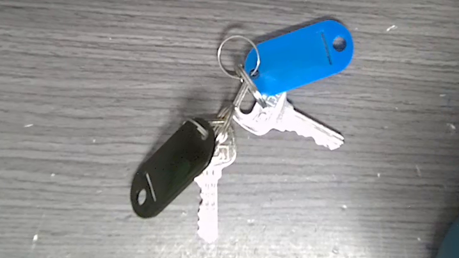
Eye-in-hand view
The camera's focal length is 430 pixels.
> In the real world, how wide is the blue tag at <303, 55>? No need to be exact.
roughly 2 cm
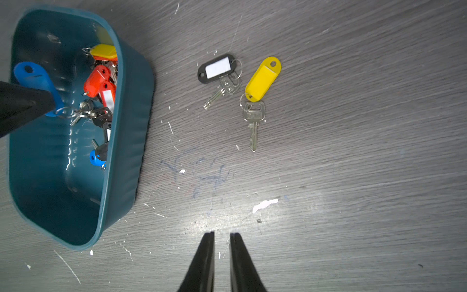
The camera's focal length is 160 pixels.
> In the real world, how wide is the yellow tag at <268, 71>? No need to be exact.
roughly 2 cm
